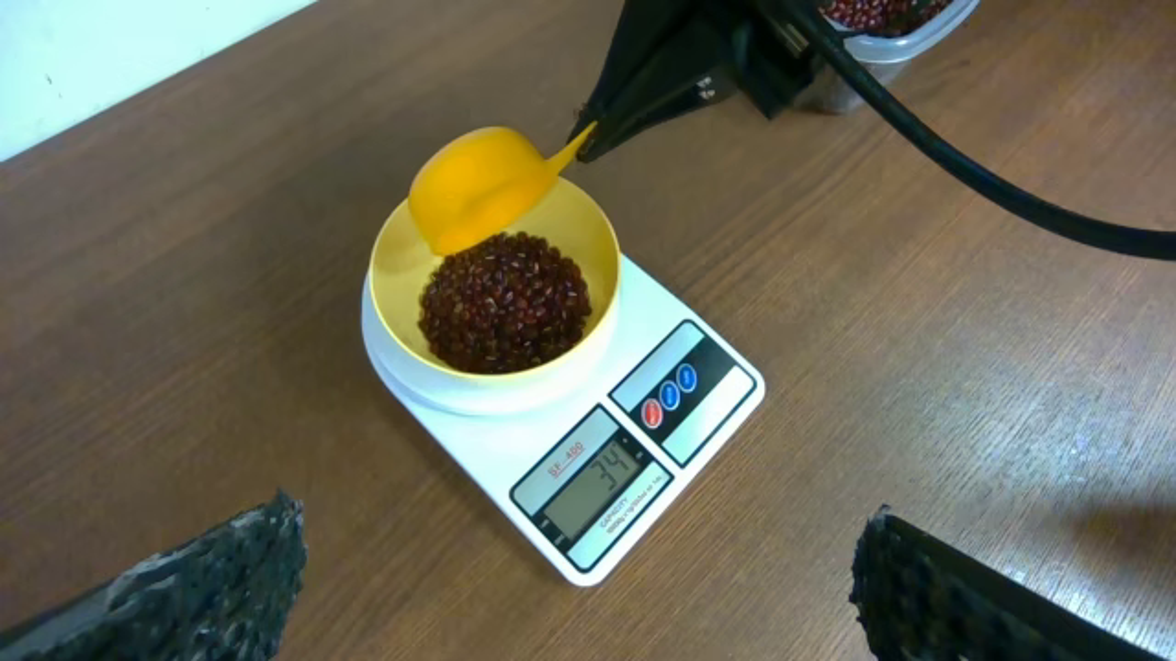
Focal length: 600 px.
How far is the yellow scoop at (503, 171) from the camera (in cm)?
25.5
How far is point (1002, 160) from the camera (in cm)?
43.6
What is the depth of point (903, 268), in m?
0.391
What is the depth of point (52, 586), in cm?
29.4
